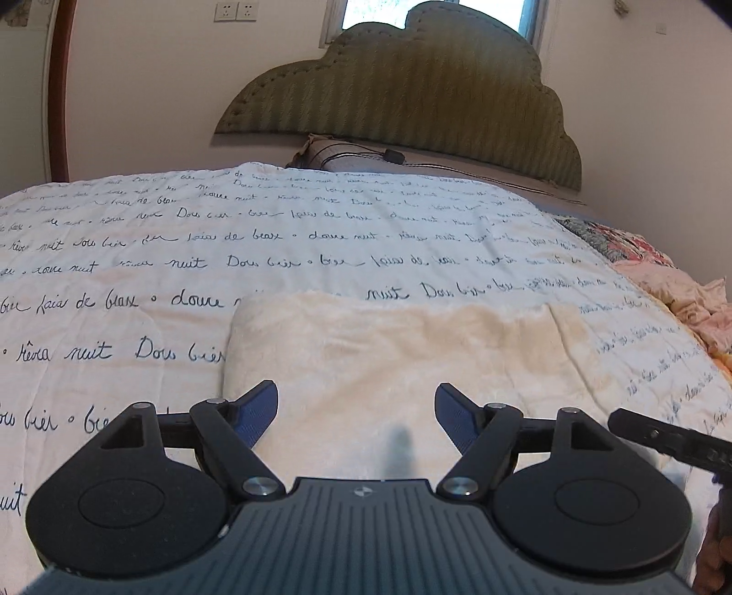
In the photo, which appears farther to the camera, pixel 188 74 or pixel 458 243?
pixel 188 74

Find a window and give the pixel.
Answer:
(379,11)

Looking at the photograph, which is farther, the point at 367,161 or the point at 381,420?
the point at 367,161

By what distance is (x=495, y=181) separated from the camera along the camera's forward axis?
1.298 metres

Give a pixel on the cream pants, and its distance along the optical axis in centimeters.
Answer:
(403, 361), 20.5 centimeters

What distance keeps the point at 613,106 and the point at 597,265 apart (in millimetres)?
1860

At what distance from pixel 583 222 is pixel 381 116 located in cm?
90.5

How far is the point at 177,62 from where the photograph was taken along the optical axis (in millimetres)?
925

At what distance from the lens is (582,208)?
4.284 feet

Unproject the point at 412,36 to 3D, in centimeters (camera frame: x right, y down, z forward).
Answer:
(21.1, -113.1, 108.3)

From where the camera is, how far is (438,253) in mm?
432

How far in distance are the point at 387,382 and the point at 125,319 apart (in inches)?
8.66

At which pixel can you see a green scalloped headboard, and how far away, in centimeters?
[412, 106], 128.5 centimeters

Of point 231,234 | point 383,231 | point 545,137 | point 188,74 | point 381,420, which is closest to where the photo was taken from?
point 381,420

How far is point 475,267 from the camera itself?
1.376 feet

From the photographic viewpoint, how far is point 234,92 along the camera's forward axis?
42.59 inches

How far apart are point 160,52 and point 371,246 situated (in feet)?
4.253

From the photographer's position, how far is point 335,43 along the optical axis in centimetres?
104.7

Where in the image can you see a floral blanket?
(662,273)

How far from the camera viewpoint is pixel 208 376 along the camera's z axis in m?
0.212

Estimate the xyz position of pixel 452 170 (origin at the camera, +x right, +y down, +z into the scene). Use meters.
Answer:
(0.347, -0.520, 1.201)

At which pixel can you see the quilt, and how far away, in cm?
(182, 256), 32.9 cm
